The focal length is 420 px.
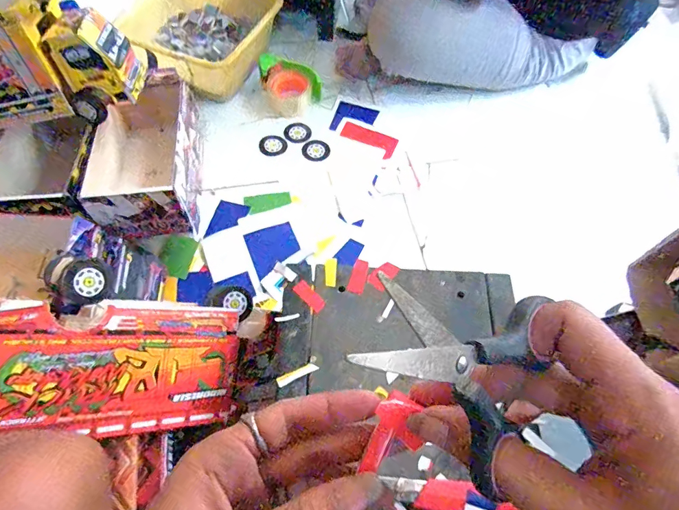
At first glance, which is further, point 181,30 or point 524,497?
point 181,30

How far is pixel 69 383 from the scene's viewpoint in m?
0.401

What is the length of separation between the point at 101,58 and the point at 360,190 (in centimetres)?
46.0

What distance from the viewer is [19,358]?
14.79 inches

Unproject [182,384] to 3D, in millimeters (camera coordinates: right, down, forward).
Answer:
(-181, 149, 476)

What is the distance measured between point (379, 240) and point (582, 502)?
2.023 ft

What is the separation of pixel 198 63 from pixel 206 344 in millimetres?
580

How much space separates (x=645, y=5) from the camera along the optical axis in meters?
0.818

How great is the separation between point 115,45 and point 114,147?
16.3 centimetres

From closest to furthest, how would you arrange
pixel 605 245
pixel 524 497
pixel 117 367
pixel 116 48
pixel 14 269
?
pixel 524 497
pixel 117 367
pixel 116 48
pixel 14 269
pixel 605 245

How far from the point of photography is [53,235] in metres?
0.650

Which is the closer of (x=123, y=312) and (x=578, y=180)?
(x=123, y=312)

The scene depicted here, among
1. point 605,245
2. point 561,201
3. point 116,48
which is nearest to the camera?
point 116,48

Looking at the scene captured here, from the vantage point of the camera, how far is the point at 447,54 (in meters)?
0.816

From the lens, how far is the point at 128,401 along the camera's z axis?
0.437m

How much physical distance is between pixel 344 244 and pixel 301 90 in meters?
0.351

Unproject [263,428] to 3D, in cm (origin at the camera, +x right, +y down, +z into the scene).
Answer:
(-3.8, 8.5, 20.5)

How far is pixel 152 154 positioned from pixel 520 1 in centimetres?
71.6

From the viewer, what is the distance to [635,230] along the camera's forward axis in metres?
0.750

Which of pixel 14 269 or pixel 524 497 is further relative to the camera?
pixel 14 269

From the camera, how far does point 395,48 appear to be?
2.660 ft

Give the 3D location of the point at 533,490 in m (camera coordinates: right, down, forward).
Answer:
(0.070, 0.085, 0.155)

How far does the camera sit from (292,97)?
86.4 cm
